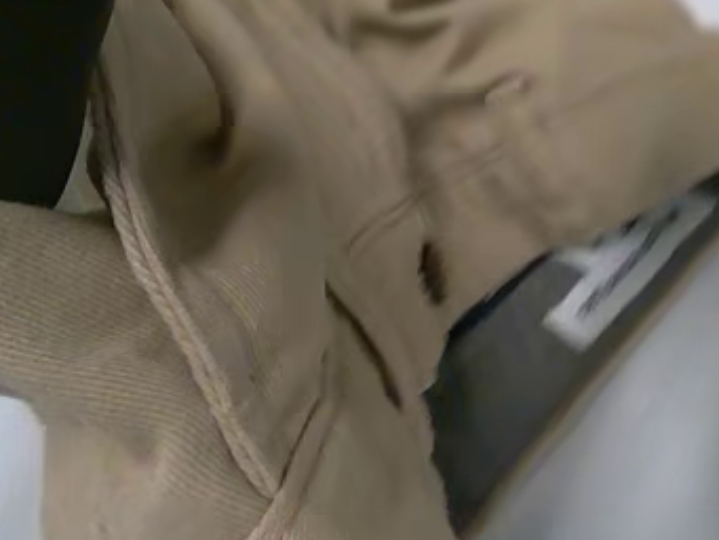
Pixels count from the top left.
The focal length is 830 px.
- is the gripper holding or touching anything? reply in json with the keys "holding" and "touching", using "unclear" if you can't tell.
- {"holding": "unclear", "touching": "unclear"}
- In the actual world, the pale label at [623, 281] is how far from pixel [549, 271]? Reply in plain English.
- Estimated: 0.025 metres.
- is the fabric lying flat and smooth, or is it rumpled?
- it's rumpled, with folds and creases across it.
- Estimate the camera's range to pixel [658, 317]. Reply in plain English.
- 0.257 metres from the camera.
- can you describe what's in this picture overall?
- it's a blurry close-up of a tan garment, bunched up with seams, dark slits and a ribbed-looking patch on the left. a dark grey inner band with a white label shows on the right, and there's a pale surface behind it. a black shape fills the top left corner.
